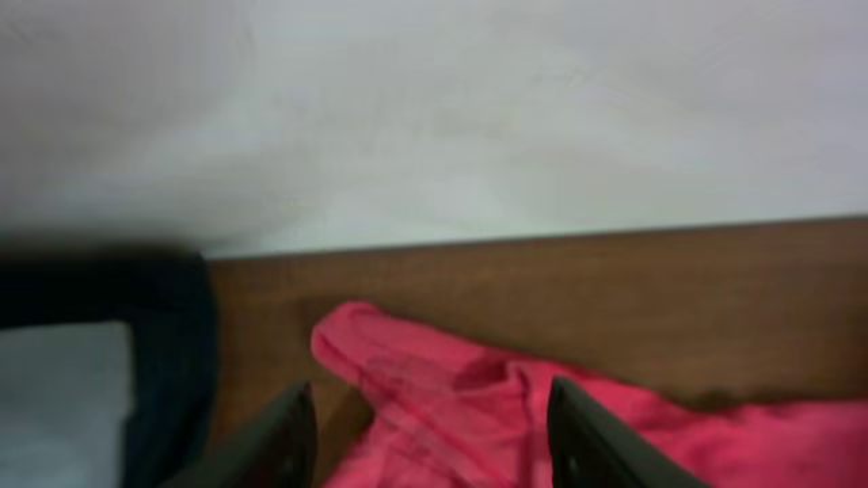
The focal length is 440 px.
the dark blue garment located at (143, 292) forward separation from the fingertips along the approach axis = 13.2 centimeters
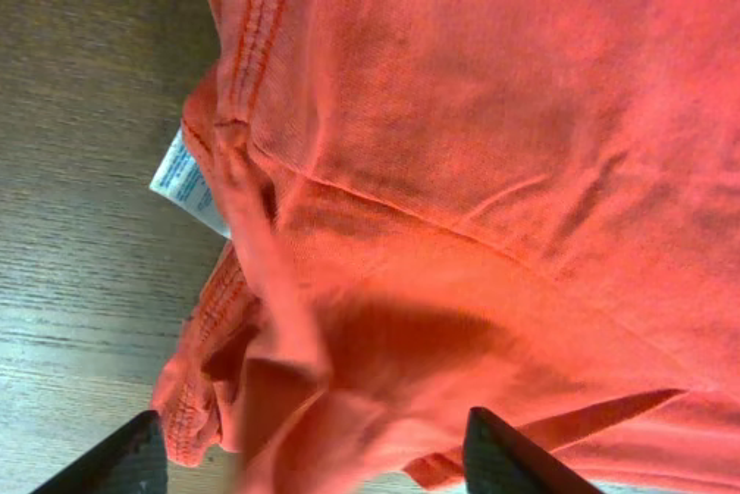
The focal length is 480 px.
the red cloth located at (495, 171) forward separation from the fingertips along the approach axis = 5.8 centimeters
